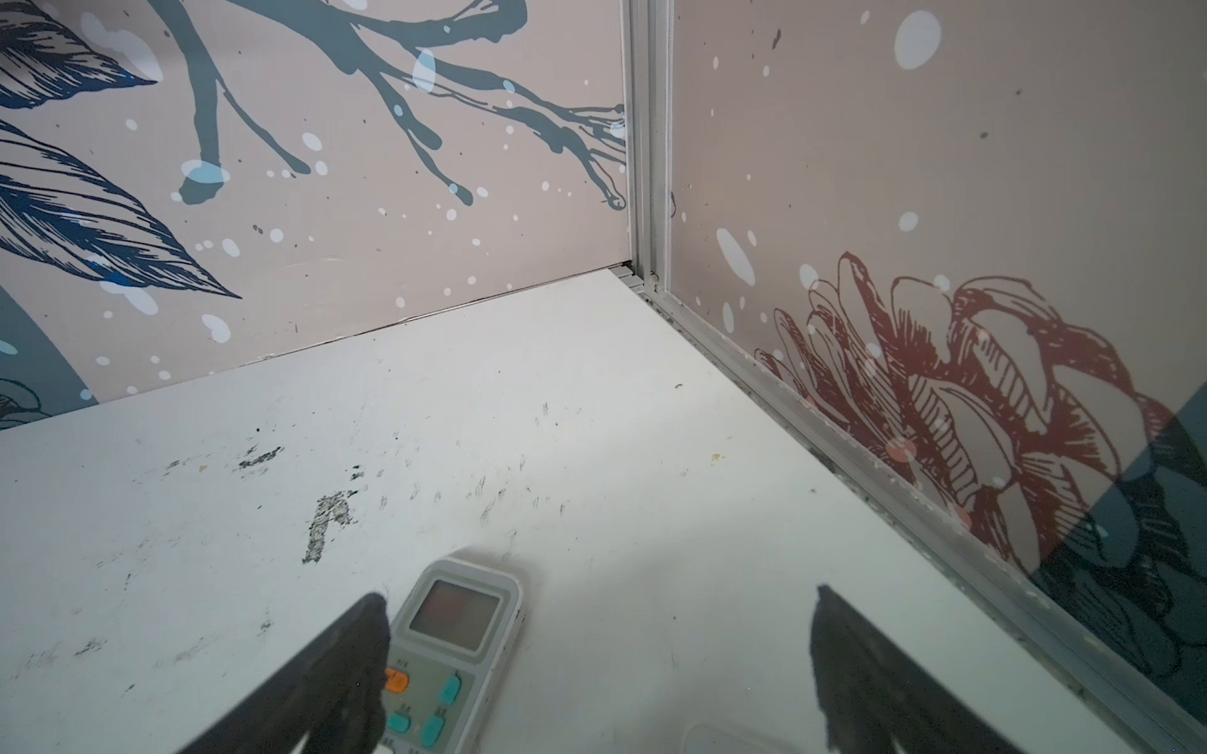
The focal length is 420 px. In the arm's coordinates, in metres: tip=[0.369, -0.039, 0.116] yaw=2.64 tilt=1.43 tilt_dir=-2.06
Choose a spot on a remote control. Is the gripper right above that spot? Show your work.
Remote control: pixel (450, 646)
Spot straight below the gripper: below the picture
Gap right in the picture ≈ -0.069 m
Gap up in the picture ≈ 0.038 m
Picture right, in the arm's axes = (cos(yaw), sin(yaw)) = (cos(2.64), sin(2.64)) = (-0.877, 0.481)
Picture up, in the arm's axes = (-sin(yaw), cos(yaw)) = (-0.481, -0.877)
Move = gap right · picture right + gap up · picture up = -0.069 · (-0.877, 0.481) + 0.038 · (-0.481, -0.877) = (0.042, -0.067) m
Target = tip + move = (0.369, -0.039) + (0.042, -0.067) = (0.411, -0.106) m
Length of the move = √(0.042² + (-0.067)²) = 0.079 m
Lined up (within 0.02 m)? 0.079 ≥ 0.02, so no
